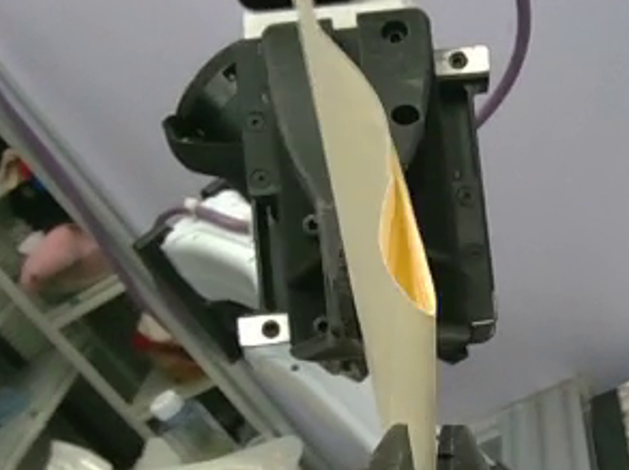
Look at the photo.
**Question:** is pixel (278, 413) further away than 400 mm from cam
True or false?
**Answer:** true

**Question:** What's the camera's distance to pixel (458, 310)?
**Answer:** 245 mm

**Question:** From where this photo was taken, how far away is pixel (496, 275)?
**Answer:** 800 mm

**Question:** I need the actual distance from pixel (496, 275) to pixel (278, 413), not the on-screen one.
**Answer:** 274 mm

**Question:** Check: pixel (423, 69) nearer than 160 mm to camera? True or false?
**Answer:** false

